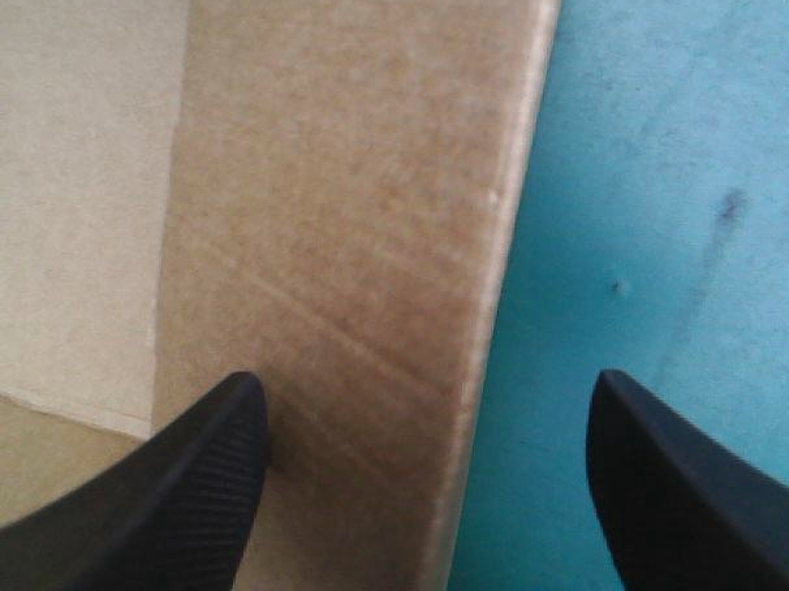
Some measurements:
Input: Does a forward translation of 0.029 m leave the gripper's fingertips short of the point level with the smooth teal-green cover at (x=672, y=255)?
A: No B: Yes
Output: B
Input: would sliding the gripper to the right take it further from the brown cut-cardboard box at (x=310, y=303)?
A: Yes B: No
Output: A
Input: Would a person carrying the smooth teal-green cover at (x=672, y=255) over to the brown cut-cardboard box at (x=310, y=303) have to move it toward the right or the left side of the photo?
A: left B: right
Output: A
